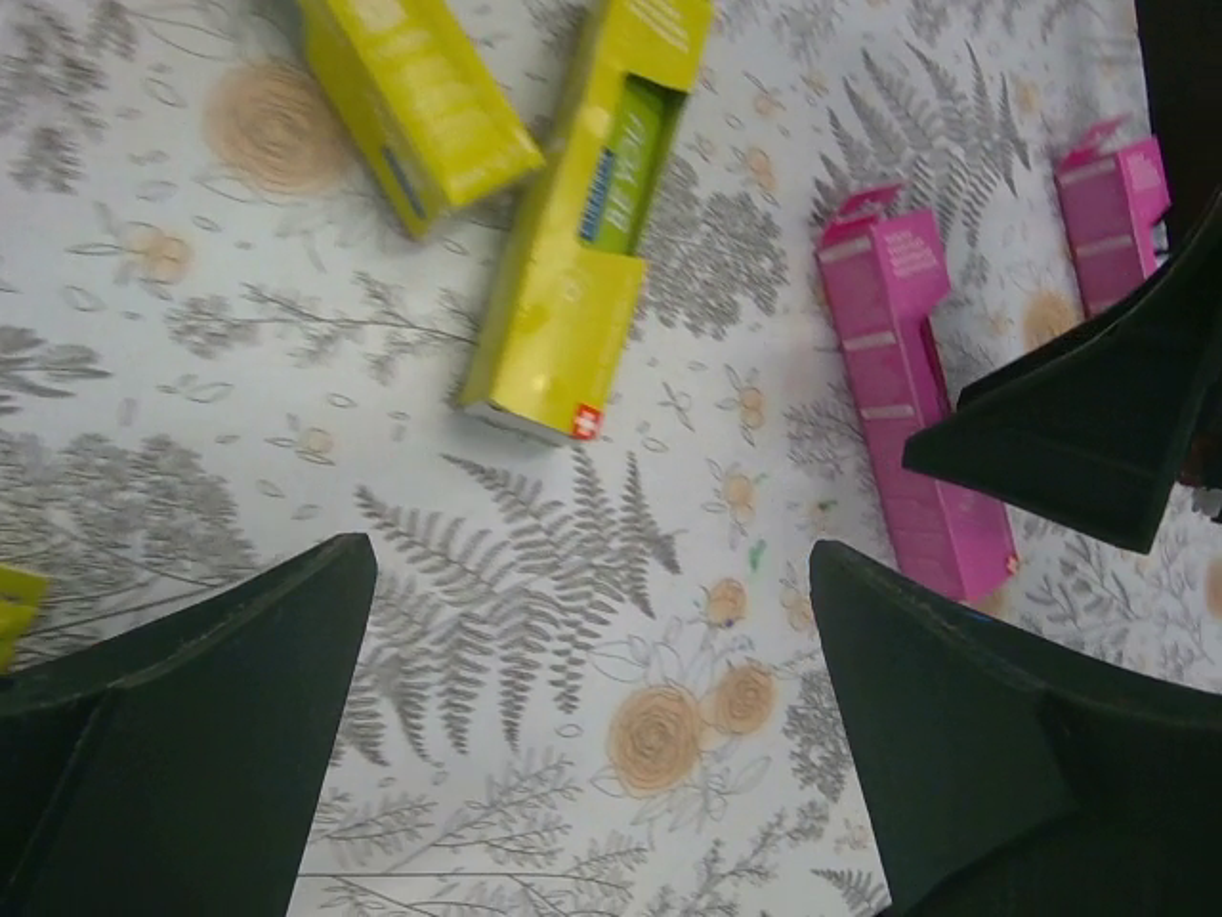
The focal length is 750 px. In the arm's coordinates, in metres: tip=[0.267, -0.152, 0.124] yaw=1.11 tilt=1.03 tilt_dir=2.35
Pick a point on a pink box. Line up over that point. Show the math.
Pink box: pixel (1114, 191)
Spot straight below the gripper: (440, 541)
Gap right in the image ≈ 0.321 m
Gap up in the image ≈ 0.167 m
Image right, in the arm's axes = (cos(yaw), sin(yaw)) = (cos(1.11), sin(1.11)) = (0.445, 0.896)
Image up, in the arm's axes = (-sin(yaw), cos(yaw)) = (-0.896, 0.445)
Move = gap right × image right + gap up × image up = 0.321 × (0.445, 0.896) + 0.167 × (-0.896, 0.445) = (-0.007, 0.362) m
Target = tip + move = (0.267, -0.152) + (-0.007, 0.362) = (0.260, 0.210) m
Distance to move = √((-0.007)² + 0.362²) = 0.362 m
Lined up already (within 0.02 m)? 0.362 ≥ 0.02, so no
